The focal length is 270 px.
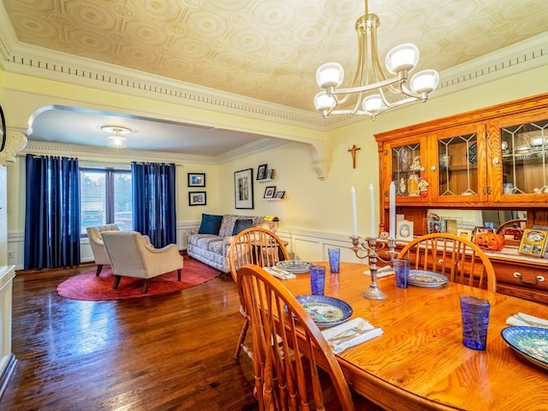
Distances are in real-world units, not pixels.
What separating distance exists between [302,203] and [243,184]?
6.33 feet

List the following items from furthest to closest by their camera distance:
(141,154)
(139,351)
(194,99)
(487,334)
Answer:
(141,154) > (194,99) > (139,351) > (487,334)

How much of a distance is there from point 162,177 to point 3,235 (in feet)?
13.6

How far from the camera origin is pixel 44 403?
1.57 metres

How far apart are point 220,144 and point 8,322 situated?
13.2ft

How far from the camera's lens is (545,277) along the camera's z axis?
170cm

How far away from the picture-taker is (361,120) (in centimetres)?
323

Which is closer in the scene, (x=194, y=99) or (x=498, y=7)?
(x=498, y=7)

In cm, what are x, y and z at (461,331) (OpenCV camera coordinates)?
(66, 44, 94)

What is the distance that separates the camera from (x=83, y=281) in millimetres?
4004

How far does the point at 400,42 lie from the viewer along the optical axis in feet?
6.39

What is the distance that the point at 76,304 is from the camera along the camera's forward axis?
3120mm

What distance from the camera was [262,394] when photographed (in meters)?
0.95

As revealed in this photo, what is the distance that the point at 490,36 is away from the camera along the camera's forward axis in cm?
188

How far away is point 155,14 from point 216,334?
247cm

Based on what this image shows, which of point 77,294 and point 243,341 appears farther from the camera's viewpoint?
point 77,294

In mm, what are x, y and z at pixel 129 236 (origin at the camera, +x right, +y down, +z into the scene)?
(-1826, 389, 3309)

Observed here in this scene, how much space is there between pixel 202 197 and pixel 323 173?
12.6 feet

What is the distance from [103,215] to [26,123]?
415 centimetres

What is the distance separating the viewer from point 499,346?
85 cm

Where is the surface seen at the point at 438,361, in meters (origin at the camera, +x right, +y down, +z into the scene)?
(0.48, 0.45, 0.78)

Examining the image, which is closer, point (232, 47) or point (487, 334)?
point (487, 334)

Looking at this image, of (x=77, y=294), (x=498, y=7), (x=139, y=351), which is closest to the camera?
(x=498, y=7)
